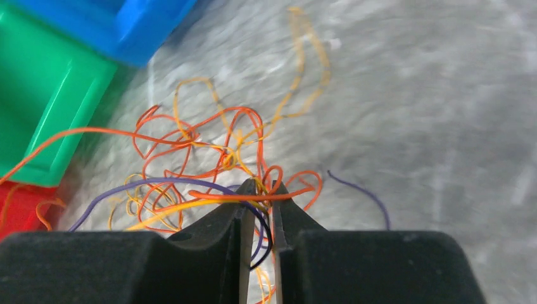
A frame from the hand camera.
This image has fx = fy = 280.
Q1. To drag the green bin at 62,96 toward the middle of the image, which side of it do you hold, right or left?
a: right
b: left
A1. a: right

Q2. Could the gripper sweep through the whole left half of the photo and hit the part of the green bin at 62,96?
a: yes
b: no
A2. a: yes

